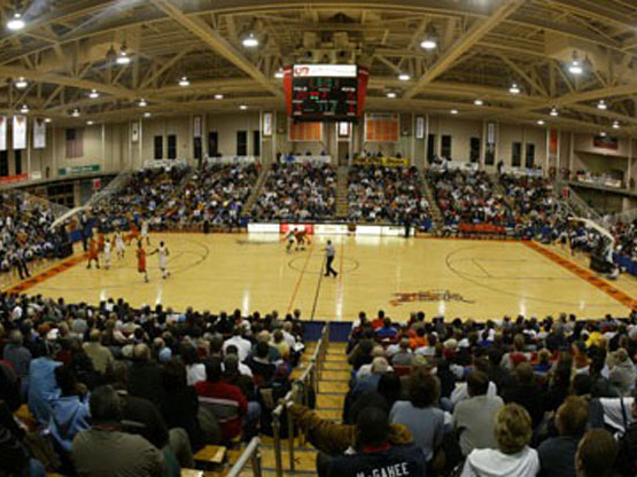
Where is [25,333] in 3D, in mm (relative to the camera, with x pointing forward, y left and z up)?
(10488, 4842, -1567)

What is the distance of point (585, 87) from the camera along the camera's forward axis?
30542 millimetres

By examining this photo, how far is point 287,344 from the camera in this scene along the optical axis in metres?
10.6

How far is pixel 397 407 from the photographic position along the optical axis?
4941 millimetres

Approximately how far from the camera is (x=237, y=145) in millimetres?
50681

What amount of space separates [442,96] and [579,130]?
613 inches

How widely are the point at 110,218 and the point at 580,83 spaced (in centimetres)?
2812

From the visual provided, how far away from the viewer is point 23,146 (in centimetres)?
3987

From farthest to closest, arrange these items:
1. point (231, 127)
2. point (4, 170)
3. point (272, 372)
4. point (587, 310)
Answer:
point (231, 127), point (4, 170), point (587, 310), point (272, 372)

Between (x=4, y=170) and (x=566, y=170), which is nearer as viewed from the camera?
(x=4, y=170)

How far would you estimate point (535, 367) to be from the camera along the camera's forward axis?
9.40 m

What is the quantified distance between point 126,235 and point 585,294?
22.7m

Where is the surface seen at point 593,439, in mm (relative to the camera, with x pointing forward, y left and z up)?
(3443, -1526, -1116)

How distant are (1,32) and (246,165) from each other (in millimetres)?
31162

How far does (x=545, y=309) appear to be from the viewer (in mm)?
20968

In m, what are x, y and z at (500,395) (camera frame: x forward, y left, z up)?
(6.79, -1.99, -1.71)

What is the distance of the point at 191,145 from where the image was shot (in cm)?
5126

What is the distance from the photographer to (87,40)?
22538 millimetres

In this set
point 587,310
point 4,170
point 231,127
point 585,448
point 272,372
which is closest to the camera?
point 585,448

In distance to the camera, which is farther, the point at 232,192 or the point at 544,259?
the point at 232,192

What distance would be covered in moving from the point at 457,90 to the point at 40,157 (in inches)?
1259

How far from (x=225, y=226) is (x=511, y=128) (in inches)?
1034

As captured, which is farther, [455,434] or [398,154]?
[398,154]
